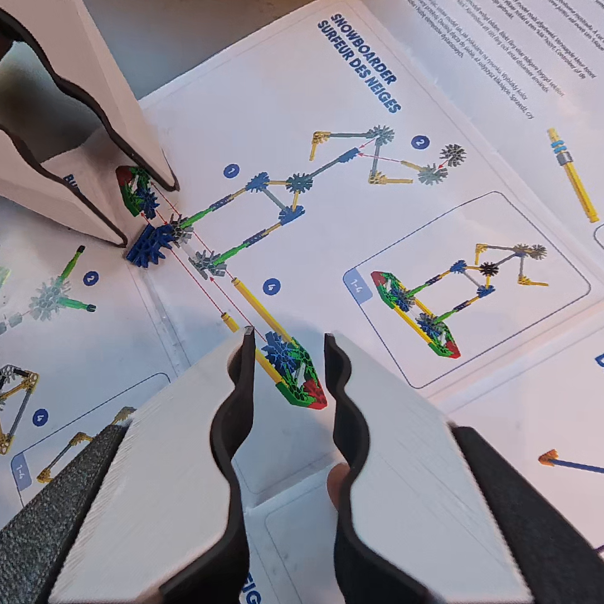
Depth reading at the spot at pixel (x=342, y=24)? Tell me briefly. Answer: Looks like 229 millimeters.
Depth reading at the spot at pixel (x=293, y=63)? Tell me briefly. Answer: Looks like 223 millimeters.
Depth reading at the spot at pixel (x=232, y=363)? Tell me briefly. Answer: Looks like 118 millimeters.
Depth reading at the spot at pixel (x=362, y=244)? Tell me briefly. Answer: Looks like 178 millimeters.
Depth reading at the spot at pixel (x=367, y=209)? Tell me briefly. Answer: Looks like 184 millimeters.
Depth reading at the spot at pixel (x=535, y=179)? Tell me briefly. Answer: Looks like 177 millimeters.
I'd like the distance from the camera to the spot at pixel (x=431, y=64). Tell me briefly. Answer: Somewhere near 210 millimeters.
